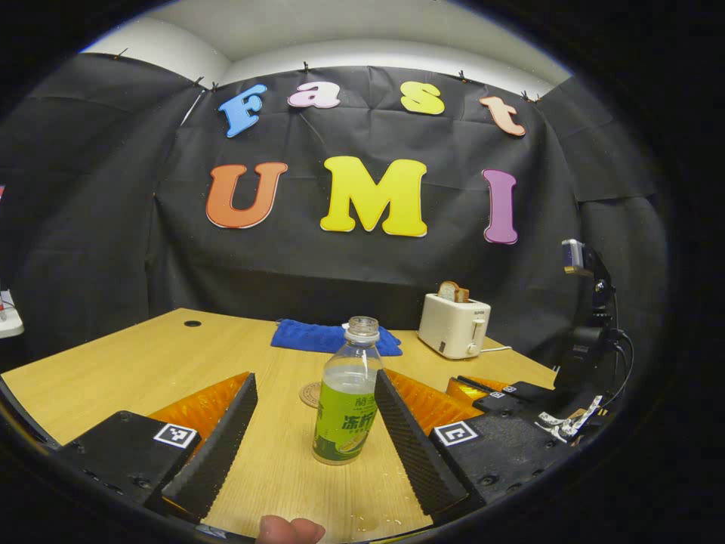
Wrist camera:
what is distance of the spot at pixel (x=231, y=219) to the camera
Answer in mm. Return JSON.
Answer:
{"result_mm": 678}
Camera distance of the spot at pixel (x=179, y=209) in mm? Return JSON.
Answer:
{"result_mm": 639}
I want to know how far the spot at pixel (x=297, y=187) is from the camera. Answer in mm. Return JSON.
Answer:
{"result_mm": 701}
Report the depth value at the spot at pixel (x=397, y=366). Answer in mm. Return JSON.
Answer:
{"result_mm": 484}
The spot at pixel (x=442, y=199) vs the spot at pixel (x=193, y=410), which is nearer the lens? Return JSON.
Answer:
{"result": "spot at pixel (x=193, y=410)"}
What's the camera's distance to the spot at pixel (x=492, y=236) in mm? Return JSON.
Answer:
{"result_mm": 722}
